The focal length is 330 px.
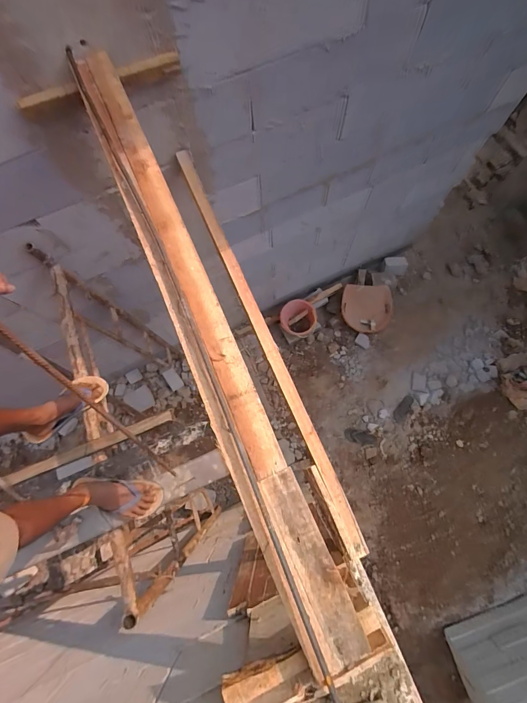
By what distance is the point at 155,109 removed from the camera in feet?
3.364

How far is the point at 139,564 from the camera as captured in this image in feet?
7.626

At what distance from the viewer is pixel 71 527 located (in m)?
1.043

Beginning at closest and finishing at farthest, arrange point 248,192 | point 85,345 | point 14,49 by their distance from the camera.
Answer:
point 14,49, point 85,345, point 248,192

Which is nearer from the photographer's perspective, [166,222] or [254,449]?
[254,449]

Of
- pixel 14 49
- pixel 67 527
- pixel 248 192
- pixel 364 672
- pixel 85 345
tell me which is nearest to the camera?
pixel 364 672

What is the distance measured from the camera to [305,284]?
285.0cm

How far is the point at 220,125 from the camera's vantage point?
1.149 metres

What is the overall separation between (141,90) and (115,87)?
15.0 centimetres

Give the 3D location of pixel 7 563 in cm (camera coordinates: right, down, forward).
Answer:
(-42.8, 35.6, 56.8)

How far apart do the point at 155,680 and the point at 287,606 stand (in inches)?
18.89

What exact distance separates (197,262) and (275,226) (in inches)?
54.27

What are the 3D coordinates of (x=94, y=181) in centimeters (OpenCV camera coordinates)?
(-60.1, -60.5, 118.1)

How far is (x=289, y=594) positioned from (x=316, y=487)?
1.392 feet

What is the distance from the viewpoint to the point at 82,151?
3.518ft

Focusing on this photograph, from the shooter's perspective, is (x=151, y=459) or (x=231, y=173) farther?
(x=231, y=173)

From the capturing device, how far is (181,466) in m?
1.091

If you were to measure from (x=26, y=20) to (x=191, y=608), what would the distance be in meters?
1.648

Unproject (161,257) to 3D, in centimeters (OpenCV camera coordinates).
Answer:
(-20.4, -18.9, 66.1)

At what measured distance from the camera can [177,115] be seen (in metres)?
1.063

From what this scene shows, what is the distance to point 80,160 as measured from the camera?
1108 mm

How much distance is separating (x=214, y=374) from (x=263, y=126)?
108.8cm
